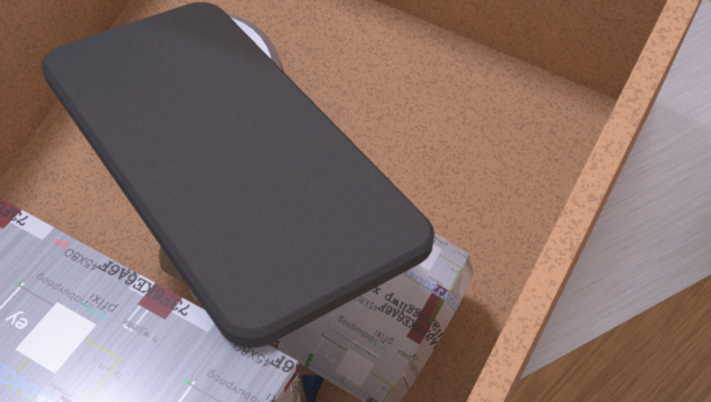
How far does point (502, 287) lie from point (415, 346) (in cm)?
9.6

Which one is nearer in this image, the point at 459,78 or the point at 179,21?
the point at 179,21

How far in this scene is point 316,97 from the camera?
470mm

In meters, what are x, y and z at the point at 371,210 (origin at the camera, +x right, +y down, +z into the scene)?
(0.005, 0.003, 0.283)

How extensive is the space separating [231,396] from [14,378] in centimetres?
6.2

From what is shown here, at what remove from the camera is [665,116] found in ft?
1.472

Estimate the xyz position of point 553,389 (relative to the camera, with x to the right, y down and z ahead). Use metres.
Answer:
(0.093, 0.088, 0.406)

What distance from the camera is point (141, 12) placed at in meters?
0.502

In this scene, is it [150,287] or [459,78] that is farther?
[459,78]

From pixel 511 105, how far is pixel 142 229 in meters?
0.204

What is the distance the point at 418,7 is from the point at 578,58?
0.300 ft

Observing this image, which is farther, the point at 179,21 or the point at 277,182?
the point at 179,21

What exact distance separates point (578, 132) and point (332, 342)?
18.4 centimetres

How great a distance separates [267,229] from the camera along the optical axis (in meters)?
0.275

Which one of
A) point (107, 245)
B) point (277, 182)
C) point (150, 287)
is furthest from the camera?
point (107, 245)

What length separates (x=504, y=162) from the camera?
44.5 centimetres

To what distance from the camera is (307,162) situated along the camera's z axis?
297 mm

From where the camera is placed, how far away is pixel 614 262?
42.4 cm

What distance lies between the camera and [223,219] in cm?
27.7

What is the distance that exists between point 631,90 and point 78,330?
0.183 meters

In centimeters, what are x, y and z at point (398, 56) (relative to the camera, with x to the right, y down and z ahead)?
(2.4, -7.9, 47.4)

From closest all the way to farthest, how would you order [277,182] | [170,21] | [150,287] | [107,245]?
[150,287]
[277,182]
[170,21]
[107,245]

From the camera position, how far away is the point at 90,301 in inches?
10.31
